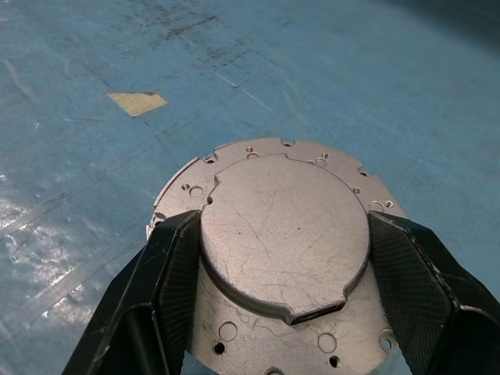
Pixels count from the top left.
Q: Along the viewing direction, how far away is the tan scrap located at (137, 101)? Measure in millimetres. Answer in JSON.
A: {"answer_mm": 183}
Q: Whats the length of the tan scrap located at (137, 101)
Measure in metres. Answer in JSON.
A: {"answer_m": 0.027}
